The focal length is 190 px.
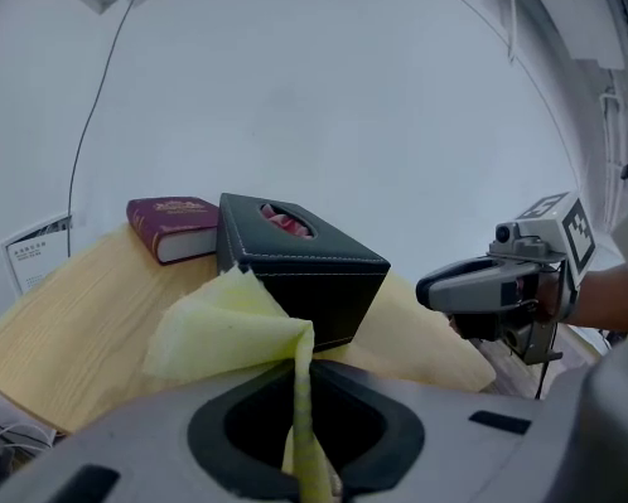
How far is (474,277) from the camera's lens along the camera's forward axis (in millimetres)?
127

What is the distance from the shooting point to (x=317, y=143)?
2.000ft

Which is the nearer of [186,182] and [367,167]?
[186,182]

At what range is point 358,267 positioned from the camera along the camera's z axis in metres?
0.14

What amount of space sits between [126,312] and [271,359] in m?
0.16

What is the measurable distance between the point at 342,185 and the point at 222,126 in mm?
454

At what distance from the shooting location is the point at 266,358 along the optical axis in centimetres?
9.1

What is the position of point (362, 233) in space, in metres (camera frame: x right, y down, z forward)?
(0.198, -0.073, 0.771)

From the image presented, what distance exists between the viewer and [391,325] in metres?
0.24

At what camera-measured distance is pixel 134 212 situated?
25.4 cm

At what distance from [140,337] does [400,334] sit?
28.3 centimetres

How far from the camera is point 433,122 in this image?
65.4cm

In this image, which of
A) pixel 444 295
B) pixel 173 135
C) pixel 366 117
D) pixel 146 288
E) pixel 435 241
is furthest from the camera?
pixel 435 241

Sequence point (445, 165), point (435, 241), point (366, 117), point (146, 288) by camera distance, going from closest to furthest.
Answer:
point (146, 288), point (366, 117), point (445, 165), point (435, 241)

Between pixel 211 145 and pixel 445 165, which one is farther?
pixel 445 165

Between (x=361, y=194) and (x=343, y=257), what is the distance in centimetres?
63.6

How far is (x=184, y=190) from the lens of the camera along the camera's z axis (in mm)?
555

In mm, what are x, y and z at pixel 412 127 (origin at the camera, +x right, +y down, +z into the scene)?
(391, -487, 649)

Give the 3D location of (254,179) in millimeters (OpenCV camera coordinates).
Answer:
(-198, -245, 607)

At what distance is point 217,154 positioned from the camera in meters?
0.55

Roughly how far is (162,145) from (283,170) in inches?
16.52

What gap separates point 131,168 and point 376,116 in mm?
873

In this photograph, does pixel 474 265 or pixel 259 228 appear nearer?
pixel 259 228
